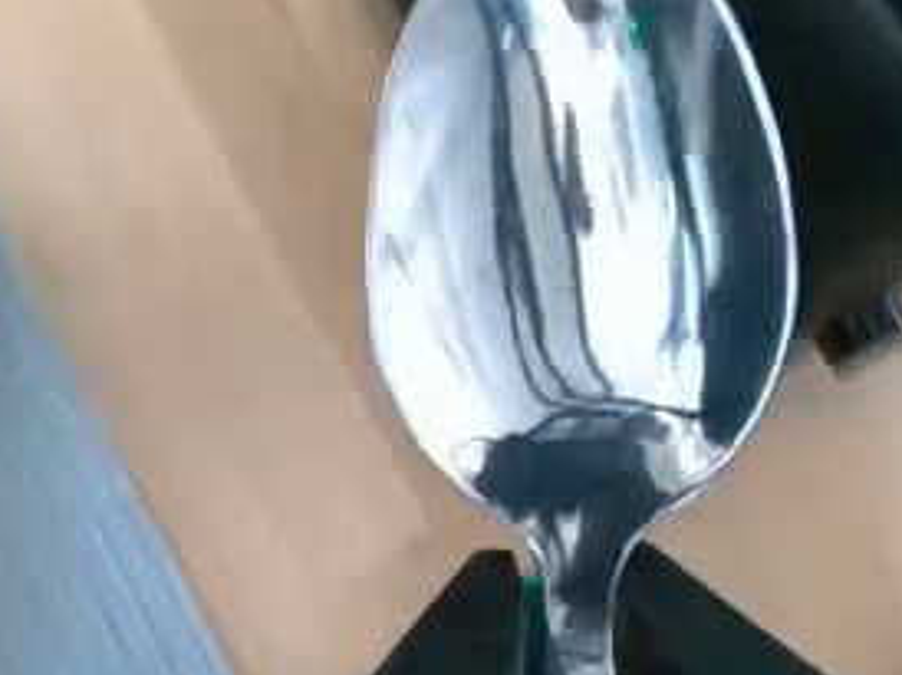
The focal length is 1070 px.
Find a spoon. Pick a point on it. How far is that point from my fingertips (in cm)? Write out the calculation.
Where the fingertips would meet: pixel (545, 612), depth ≈ 10.9 cm
Spoon: pixel (581, 251), depth ≈ 10.4 cm
Forward = object depth - fingertip depth = 10.4 - 10.9 = -0.5 cm
Right of the fingertips ≈ 0.3 cm
Down from the fingertips ≈ -3.6 cm
Straight-line distance = sqrt(forward^2 + right^2 + down^2) = sqrt((-0.5)^2 + 0.3^2 + (-3.6)^2) = 3.6 cm
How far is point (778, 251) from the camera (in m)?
0.103
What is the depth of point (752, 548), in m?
0.382
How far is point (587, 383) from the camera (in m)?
0.103
